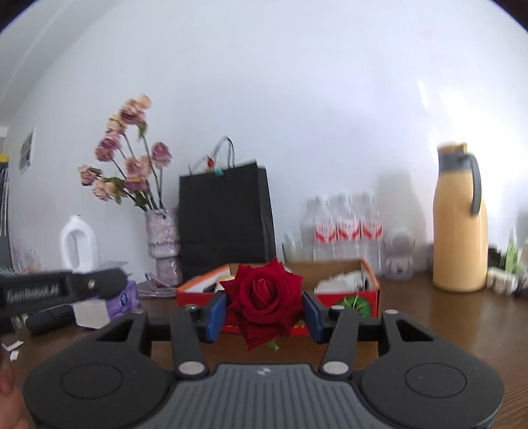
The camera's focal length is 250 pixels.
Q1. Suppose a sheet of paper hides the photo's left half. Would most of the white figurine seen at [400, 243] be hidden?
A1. no

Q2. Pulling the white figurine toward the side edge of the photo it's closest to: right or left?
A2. right

